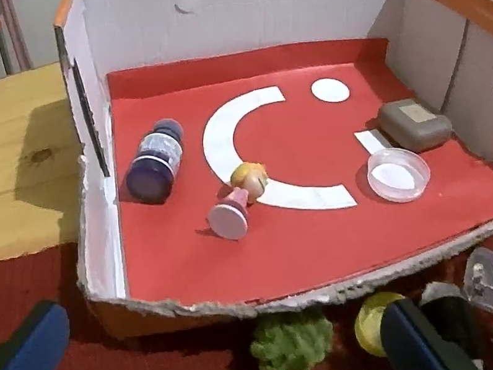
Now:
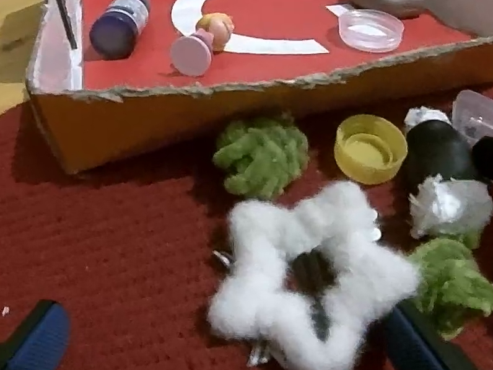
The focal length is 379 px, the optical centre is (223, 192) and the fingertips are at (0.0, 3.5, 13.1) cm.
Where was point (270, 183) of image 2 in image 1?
out of view
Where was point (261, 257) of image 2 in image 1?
out of view
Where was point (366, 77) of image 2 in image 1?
[390, 278]
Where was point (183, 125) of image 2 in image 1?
[225, 320]
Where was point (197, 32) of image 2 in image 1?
[233, 194]
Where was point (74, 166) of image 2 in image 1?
[120, 334]
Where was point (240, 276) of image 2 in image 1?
out of view
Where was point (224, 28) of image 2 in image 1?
[258, 184]
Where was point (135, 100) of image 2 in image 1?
[186, 317]
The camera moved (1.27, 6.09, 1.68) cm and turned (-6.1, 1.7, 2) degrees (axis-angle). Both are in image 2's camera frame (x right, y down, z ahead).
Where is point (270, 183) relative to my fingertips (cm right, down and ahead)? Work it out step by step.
In image 1: out of view, so can't triangulate
Estimated depth ≈ 12.9 cm
Right of the camera = (x - centre x) · depth / focal length = (270 - 223) · 12.9 / 379 = 1.6 cm
Down from the camera = (y - centre y) · depth / focal length = (183 - 192) · 12.9 / 379 = -0.3 cm
Offset = (right, down, depth) - fingertips = (1.6, -0.3, 12.9) - (0.0, 3.5, 13.1) = (1.6, -3.8, -0.2) cm
Would the fingertips close on that exact spot? no
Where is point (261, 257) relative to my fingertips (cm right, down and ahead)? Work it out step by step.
In image 1: out of view, so can't triangulate
Estimated depth ≈ 11.6 cm
Right of the camera = (x - centre x) · depth / focal length = (261 - 223) · 11.6 / 379 = 1.2 cm
Down from the camera = (y - centre y) · depth / focal length = (257 - 192) · 11.6 / 379 = 2.0 cm
Offset = (right, down, depth) - fingertips = (1.2, 2.0, 11.6) - (0.0, 3.5, 13.1) = (1.2, -1.5, -1.5) cm
Would the fingertips close on that exact spot? maybe
